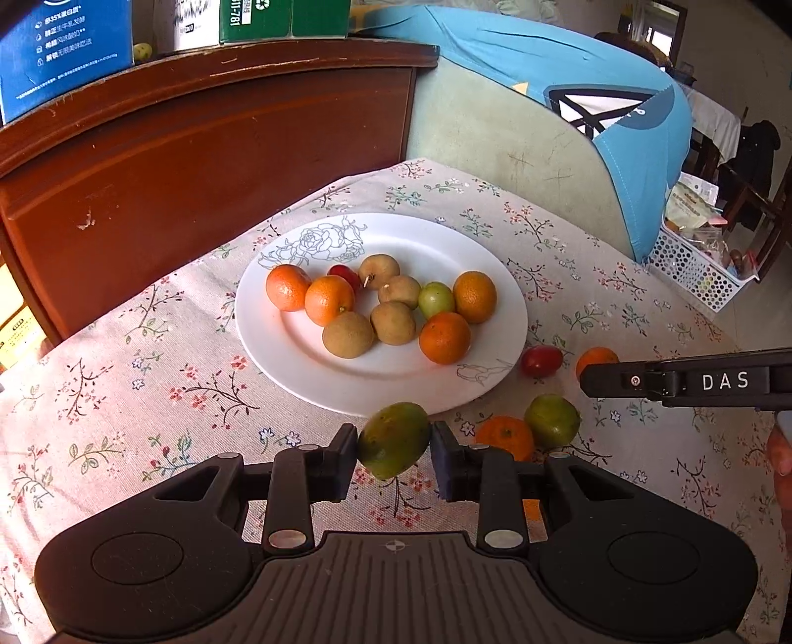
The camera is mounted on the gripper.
Q1. The red tomato at (540, 360) is how far from the camera?
A1. 224 mm

Q2. Would the green fruit at (394, 437) make it through a 10 mm-wide passage?
A2. no

Q3. Of the green fruit at (394, 437) and the white basket, which sits deeper in the scene?
A3. the white basket

Q4. Which of the two, the white plate or the blue cover at (644, 146), is further from the camera?
A4. the blue cover

